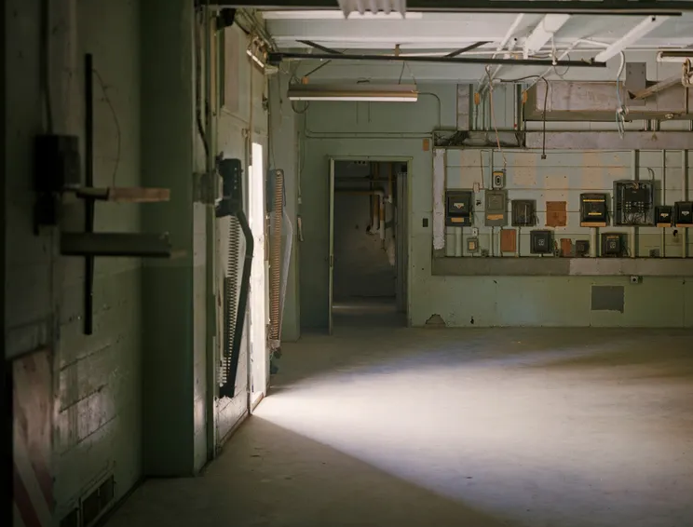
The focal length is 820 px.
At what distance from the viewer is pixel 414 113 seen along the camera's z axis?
9986 mm

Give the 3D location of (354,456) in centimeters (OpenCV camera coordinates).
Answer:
(5, 113, 487)

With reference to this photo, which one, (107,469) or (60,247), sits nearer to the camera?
(60,247)

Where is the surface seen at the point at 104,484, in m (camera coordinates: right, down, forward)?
(-1.10, 1.01, 3.89)

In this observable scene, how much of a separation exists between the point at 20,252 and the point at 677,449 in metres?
3.98

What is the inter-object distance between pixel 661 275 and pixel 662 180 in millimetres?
1177

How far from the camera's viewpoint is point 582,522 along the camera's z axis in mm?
3776

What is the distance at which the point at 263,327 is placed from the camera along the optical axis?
6407mm

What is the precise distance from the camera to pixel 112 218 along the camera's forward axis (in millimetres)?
3813

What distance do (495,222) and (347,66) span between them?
2.62 m

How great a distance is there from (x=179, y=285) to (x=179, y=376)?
481mm

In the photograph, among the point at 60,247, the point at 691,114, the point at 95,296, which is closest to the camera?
the point at 60,247

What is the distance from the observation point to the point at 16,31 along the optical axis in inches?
99.0

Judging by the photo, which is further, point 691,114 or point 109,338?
point 691,114

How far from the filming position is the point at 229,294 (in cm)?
526

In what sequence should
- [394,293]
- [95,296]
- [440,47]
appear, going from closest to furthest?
1. [95,296]
2. [440,47]
3. [394,293]

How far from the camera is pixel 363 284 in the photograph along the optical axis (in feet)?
46.0

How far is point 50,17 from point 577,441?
3.90 m

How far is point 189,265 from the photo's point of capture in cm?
438

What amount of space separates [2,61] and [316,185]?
25.4 ft

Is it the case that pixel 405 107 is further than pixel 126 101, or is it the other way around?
pixel 405 107

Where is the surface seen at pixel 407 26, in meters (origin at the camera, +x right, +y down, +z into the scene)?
(0.51, -1.97, 6.74)

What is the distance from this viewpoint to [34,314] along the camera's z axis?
2.70 metres
